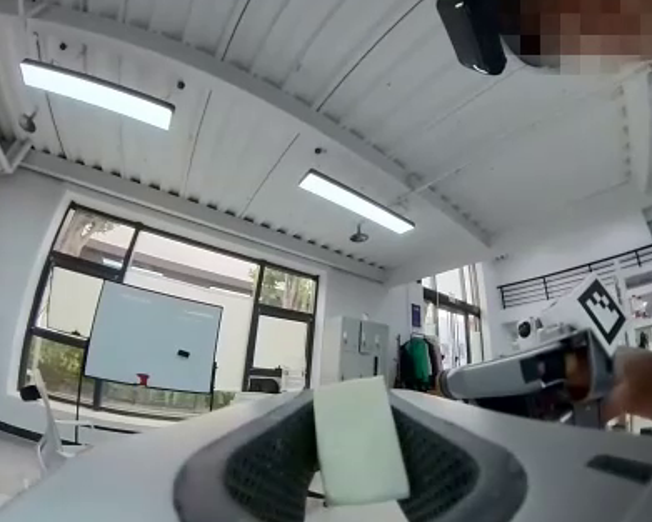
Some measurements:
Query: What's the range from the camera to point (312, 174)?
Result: Roughly 180 centimeters from the viewpoint.
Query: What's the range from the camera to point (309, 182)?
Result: Roughly 187 centimeters from the viewpoint.
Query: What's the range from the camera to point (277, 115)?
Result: Roughly 152 centimeters from the viewpoint.
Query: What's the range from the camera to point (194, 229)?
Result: Roughly 291 centimeters from the viewpoint.
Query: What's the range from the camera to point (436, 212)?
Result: Roughly 238 centimeters from the viewpoint.
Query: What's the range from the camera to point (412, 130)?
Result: Roughly 175 centimeters from the viewpoint.
